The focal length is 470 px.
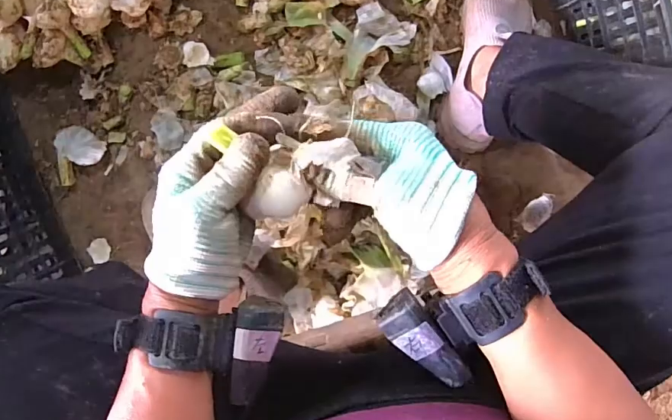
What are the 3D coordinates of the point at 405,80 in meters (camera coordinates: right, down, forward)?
(0.088, -0.162, 0.569)

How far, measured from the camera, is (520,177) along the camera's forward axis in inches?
23.56

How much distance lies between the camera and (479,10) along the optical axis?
20.02 inches

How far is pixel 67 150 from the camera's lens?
55.6cm

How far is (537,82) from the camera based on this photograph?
1.368 feet

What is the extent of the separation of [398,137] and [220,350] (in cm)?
17.3

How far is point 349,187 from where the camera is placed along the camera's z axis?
26.9 centimetres

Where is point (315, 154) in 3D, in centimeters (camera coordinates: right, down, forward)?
(-1.1, -3.1, 26.5)

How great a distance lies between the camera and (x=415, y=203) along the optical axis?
25.4cm

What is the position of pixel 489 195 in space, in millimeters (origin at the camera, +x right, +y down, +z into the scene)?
(204, -23, 603)

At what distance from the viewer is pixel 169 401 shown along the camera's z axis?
25.5cm

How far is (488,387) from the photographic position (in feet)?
0.922

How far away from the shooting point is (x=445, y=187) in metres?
0.255

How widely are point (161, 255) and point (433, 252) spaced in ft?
0.520

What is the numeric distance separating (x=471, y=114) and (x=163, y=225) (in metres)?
0.369
